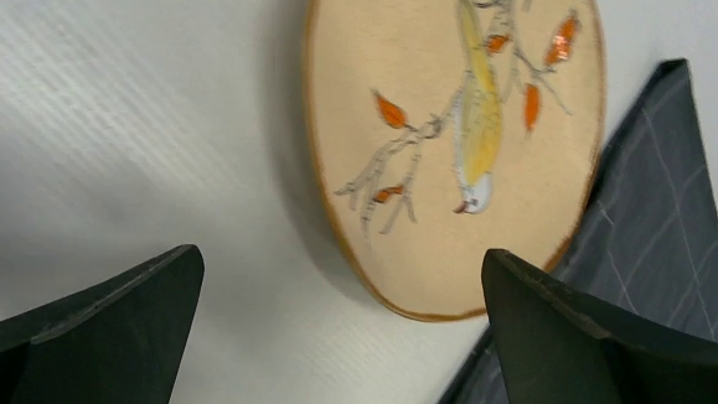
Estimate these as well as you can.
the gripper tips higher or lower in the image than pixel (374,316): higher
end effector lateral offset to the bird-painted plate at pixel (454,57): right by 49mm
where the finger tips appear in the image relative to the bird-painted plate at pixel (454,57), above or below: below
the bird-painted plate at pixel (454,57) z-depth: 224mm
